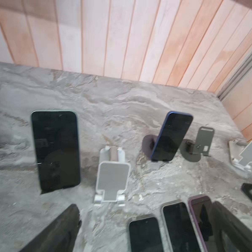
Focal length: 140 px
- What's the distance between the gripper's fingertips and the phone at column 56, row 150?
- 230 mm
- Quick sanity check: is the empty white stand at column 113, row 177 closer than 130 mm to the end effector tips? True or false?
- False
